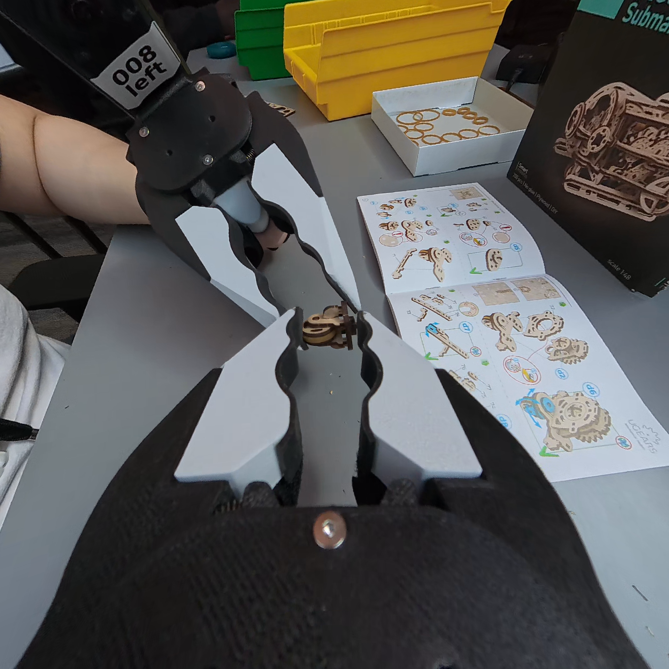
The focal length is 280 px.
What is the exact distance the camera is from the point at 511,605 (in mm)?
42

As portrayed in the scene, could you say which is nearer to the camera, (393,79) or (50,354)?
(50,354)

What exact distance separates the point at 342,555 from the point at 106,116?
1276 millimetres

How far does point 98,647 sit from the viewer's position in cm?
3.8

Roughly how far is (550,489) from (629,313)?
0.815 feet

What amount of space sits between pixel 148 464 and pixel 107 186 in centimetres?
33.7

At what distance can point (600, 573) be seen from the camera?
5.43 inches

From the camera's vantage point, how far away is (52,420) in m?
0.198

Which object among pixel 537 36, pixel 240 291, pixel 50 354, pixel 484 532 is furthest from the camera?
pixel 537 36

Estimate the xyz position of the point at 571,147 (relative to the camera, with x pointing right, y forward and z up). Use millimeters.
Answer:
(212, 251, 167)

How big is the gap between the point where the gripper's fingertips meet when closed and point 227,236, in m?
0.071

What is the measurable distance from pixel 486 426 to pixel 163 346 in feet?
0.771

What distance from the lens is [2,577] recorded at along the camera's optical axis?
15.0 centimetres

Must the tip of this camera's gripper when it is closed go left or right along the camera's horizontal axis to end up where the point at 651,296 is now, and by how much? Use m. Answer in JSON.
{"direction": "right", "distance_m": 0.252}

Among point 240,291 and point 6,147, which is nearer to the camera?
point 240,291

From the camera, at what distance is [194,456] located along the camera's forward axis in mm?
67

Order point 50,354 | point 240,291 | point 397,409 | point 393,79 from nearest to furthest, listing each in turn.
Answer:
point 397,409
point 240,291
point 50,354
point 393,79

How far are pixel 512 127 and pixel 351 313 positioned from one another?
385 mm

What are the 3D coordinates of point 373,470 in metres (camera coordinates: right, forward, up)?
(0.011, 0.076, -0.037)

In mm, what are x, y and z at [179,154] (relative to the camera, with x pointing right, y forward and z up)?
(-86, 155, 99)

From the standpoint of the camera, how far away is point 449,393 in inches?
3.30

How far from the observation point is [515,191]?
317 millimetres

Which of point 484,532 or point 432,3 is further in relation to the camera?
point 432,3

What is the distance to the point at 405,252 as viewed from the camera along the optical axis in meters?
0.255

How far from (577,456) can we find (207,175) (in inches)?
10.60

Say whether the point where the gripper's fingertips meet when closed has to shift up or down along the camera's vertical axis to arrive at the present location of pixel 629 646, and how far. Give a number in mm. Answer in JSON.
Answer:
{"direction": "down", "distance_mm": 59}

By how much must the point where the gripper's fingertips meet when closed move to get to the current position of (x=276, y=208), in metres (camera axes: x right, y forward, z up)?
(-0.030, 0.002, 0.056)
